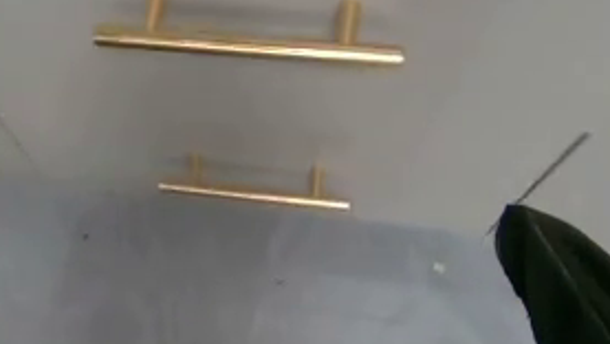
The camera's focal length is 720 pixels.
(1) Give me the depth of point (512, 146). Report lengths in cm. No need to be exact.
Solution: 51 cm or so.
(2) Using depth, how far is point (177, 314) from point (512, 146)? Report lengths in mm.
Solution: I get 380 mm.
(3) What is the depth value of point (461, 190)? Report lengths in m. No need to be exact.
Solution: Estimated at 0.58 m.
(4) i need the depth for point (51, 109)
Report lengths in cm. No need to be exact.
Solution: Estimated at 51 cm.
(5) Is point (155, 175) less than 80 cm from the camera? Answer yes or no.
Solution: yes
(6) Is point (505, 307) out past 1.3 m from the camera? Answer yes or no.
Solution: no
